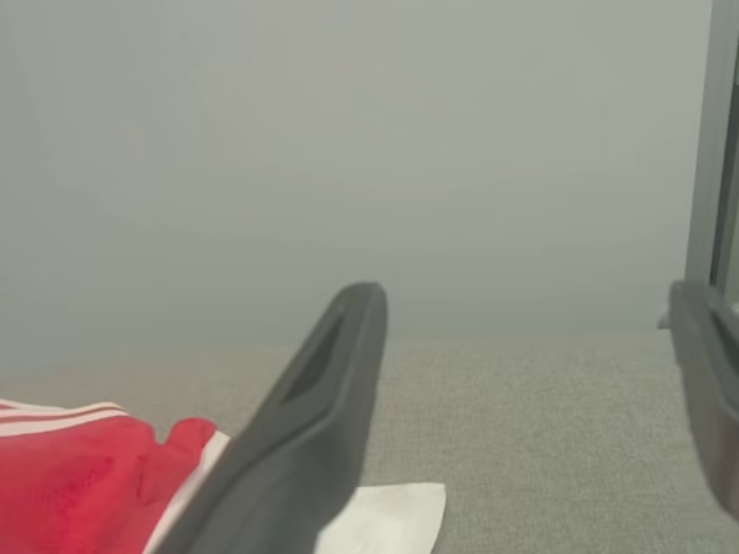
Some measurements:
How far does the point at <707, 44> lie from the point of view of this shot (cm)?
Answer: 62.7 centimeters
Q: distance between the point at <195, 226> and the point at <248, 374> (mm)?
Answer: 327 millimeters
